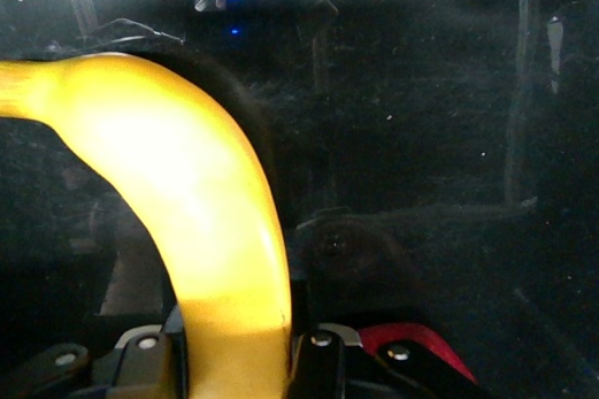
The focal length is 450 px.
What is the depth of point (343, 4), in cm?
14.6
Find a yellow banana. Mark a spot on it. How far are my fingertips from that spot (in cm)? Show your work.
Where the fingertips would meet: at (246, 306), depth ≈ 16.4 cm
Yellow banana: at (145, 127), depth ≈ 11.4 cm
Ahead = object depth - fingertip depth = 11.4 - 16.4 = -5.0 cm
Right of the fingertips ≈ -2.3 cm
Down from the fingertips ≈ -6.5 cm
Distance = √(ahead² + right² + down²) = √((-5.0)² + (-2.3)² + (-6.5)²) = 8.5 cm
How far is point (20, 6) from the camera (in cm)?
14.2
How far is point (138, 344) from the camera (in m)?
0.116
